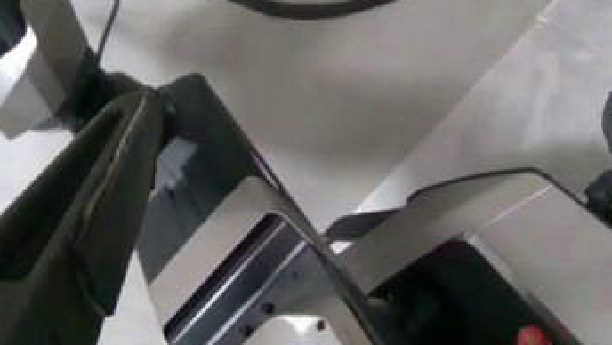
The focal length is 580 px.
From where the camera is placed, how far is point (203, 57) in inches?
29.51

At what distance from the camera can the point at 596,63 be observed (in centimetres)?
80.6

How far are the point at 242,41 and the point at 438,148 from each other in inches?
15.46

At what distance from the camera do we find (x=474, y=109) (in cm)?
93.4

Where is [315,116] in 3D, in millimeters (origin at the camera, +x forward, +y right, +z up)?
(876, 15, 85)

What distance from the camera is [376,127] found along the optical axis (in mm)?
936

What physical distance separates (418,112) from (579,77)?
0.825ft

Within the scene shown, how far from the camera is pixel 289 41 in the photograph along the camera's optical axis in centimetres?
77.6

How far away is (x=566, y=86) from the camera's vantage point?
2.720 feet

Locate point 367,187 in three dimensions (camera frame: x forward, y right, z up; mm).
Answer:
(1022, 108, -25)

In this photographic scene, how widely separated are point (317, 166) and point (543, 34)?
0.42 metres

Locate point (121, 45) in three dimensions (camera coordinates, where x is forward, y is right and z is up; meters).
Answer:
(0.696, -0.218, 0.152)

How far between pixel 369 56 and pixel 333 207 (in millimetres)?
298

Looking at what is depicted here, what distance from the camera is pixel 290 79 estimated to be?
2.680 feet

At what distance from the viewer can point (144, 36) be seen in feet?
2.30

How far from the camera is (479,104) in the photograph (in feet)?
3.05
